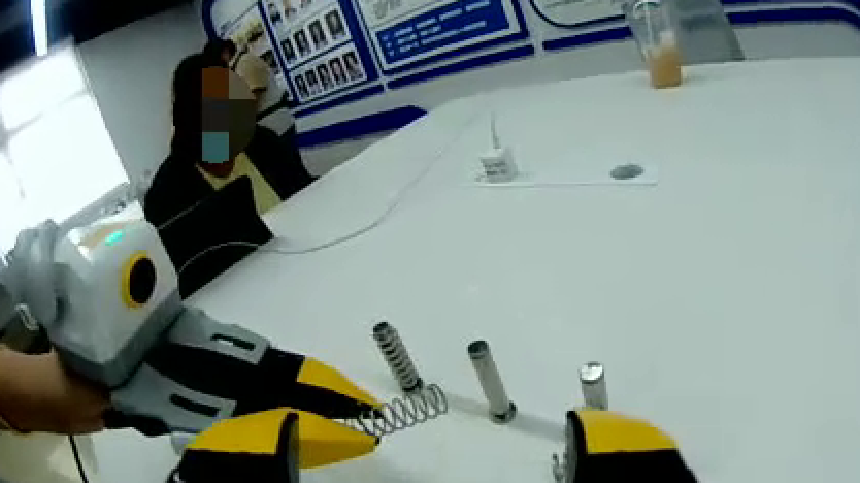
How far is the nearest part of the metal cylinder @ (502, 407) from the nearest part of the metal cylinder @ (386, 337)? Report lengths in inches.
2.4 in
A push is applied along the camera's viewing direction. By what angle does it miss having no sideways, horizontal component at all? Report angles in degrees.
65 deg
